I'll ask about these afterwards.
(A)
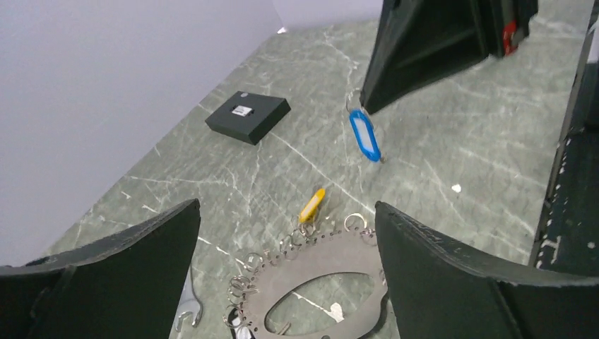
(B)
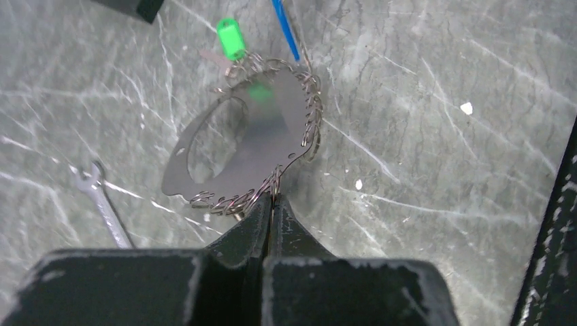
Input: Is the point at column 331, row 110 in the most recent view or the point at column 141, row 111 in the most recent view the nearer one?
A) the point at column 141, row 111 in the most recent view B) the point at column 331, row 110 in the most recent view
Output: B
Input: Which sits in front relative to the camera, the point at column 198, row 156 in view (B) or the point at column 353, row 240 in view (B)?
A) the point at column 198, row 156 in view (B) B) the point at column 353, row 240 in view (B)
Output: B
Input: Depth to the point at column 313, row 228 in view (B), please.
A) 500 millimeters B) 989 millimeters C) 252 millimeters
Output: C
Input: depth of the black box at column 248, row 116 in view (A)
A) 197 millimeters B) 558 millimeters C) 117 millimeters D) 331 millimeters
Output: B
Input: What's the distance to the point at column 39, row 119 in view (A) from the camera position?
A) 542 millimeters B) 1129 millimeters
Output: A
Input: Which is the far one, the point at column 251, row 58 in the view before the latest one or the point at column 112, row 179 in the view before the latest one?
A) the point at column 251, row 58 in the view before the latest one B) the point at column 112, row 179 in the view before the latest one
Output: A
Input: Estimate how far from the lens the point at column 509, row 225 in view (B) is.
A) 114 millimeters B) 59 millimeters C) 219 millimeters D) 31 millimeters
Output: C
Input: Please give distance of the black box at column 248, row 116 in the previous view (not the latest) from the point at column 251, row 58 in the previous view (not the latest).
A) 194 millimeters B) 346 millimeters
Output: B
